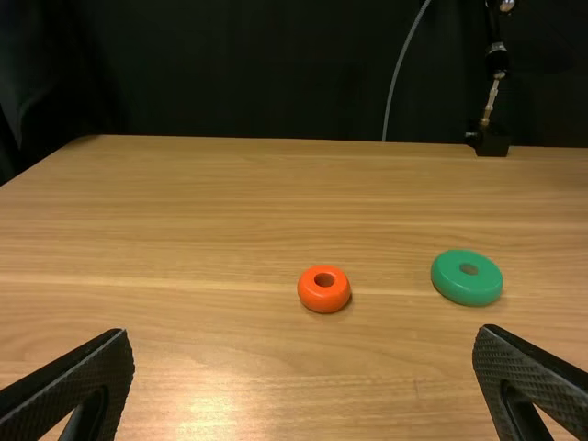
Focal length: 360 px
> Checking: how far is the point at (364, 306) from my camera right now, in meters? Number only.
0.297
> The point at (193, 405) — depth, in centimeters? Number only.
22.5
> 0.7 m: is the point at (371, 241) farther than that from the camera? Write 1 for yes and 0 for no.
0
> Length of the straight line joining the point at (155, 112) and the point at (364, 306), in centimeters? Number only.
58.4
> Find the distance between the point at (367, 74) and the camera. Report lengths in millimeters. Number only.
636
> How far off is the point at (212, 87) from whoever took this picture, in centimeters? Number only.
66.0
